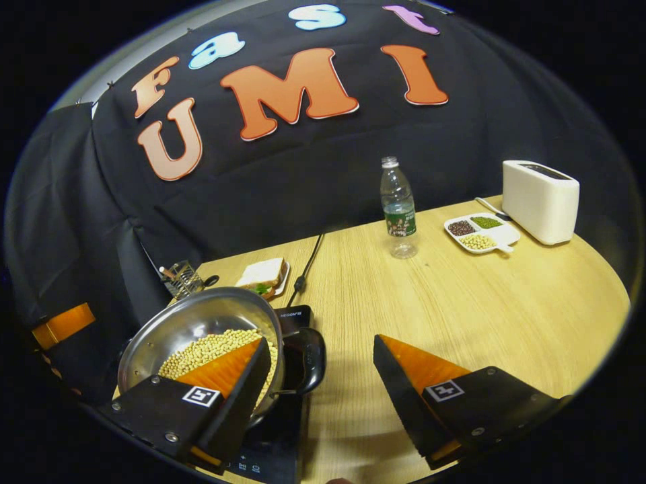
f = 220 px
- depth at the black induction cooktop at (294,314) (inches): 12.1
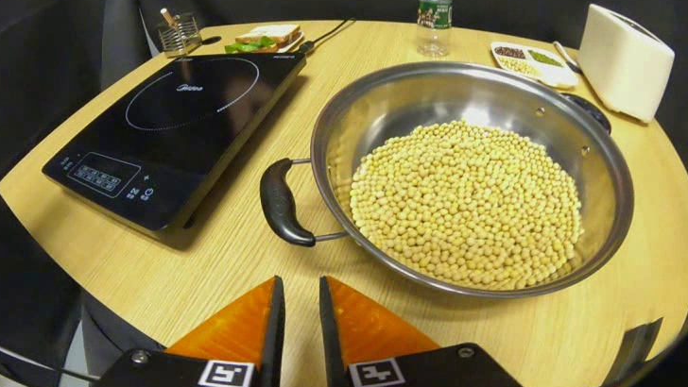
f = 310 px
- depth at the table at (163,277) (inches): 9.4
